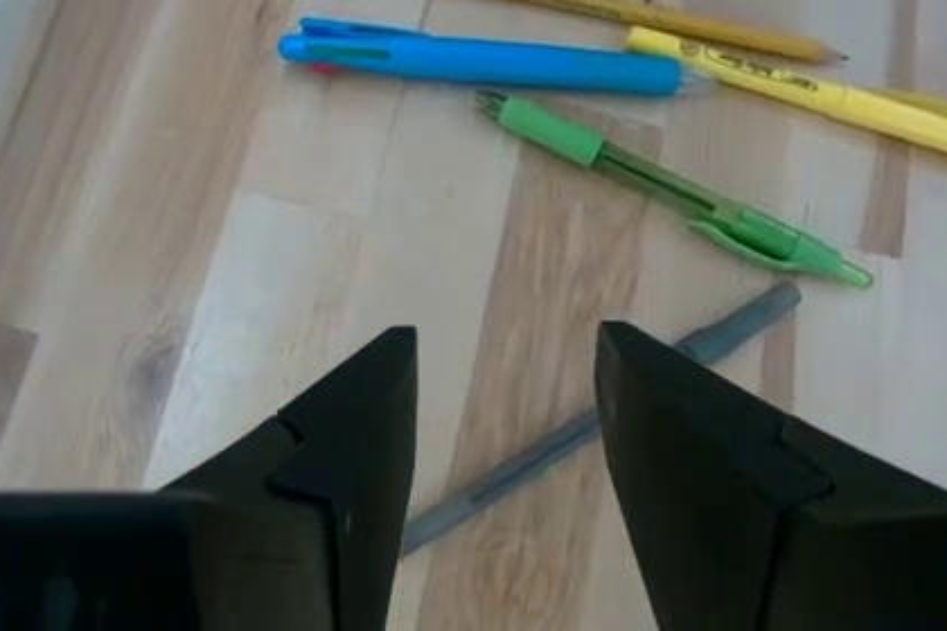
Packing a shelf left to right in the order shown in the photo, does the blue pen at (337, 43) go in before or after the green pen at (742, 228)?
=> before
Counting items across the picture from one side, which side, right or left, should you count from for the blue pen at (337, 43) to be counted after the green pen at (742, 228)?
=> right
